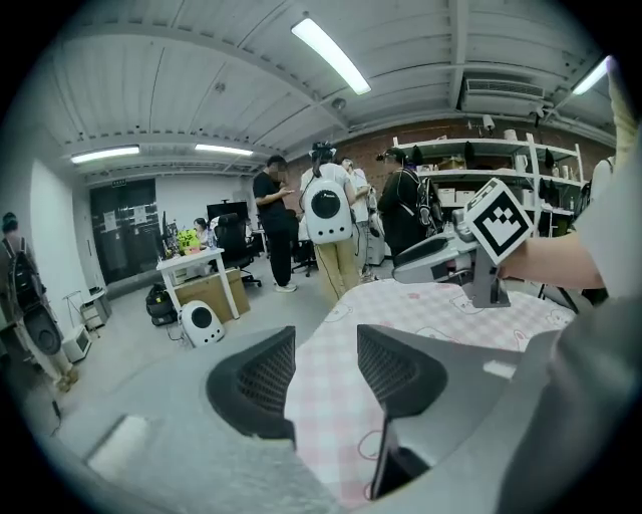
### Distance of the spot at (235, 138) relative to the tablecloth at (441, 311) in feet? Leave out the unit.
13.0

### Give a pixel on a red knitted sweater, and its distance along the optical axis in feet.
not in frame

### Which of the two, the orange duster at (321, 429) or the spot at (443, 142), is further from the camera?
not in frame

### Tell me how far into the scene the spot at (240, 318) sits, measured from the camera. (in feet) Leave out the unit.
4.7

